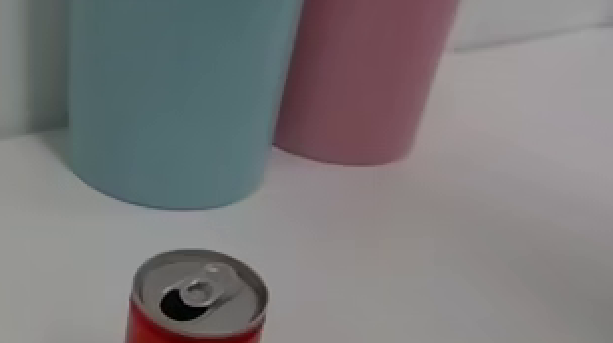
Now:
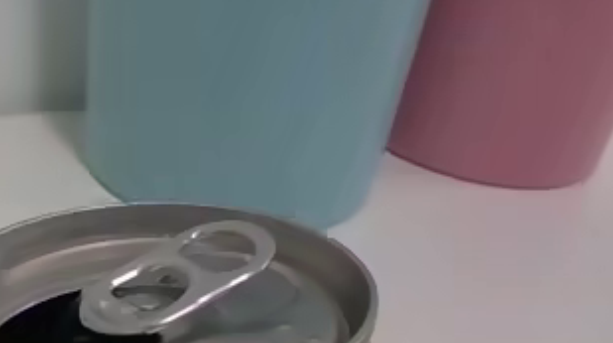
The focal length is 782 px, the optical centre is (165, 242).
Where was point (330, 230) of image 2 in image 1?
[240, 203]
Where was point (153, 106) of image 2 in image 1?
[124, 132]
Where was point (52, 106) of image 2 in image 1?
[40, 127]
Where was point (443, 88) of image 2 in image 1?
[306, 102]
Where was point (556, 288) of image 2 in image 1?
[381, 229]
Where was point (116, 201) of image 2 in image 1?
[98, 193]
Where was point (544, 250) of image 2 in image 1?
[375, 206]
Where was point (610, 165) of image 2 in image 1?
[422, 144]
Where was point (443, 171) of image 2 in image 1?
[311, 157]
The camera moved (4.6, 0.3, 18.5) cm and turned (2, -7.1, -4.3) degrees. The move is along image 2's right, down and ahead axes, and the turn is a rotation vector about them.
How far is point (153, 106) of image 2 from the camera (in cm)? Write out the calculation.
In image 1: (124, 132)
Lens distortion: small
Corrected for the turn = (124, 132) rotated by (-2, 7.1, 4.3) degrees = (228, 160)
Parallax in x = 228 - 153 = 75 px
Pixels from centre = 228 - 165 = 63 px
Depth = (focal length × move right - pixels from centre × move ahead) / parallax = (782 × 4.6 - 63 × 18.5) / 75 = (3597.2 - 1165.5) / 75 = 2431.7 / 75 = 32.4 cm
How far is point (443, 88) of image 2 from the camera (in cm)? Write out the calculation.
In image 1: (306, 102)
Lens distortion: small
Corrected for the turn = (306, 102) rotated by (-2, 7.1, 4.3) degrees = (417, 141)
Parallax in y = 141 - 88 = 53 px
Pixels from centre = 141 - 242 = -101 px
Depth = (focal length × move down - pixels from centre × move ahead) / parallax = (782 × 0.3 - (-101) × 18.5) / 53 = (234.6 - (-1868.5)) / 53 = 2103.1 / 53 = 39.7 cm
